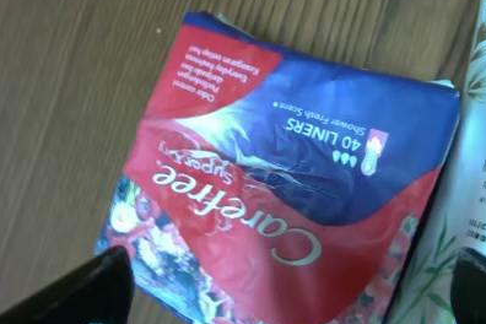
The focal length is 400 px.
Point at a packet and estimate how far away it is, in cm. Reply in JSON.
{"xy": [291, 145], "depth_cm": 14.9}
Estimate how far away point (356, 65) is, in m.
0.202
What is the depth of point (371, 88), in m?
0.146
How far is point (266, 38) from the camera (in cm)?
22.3
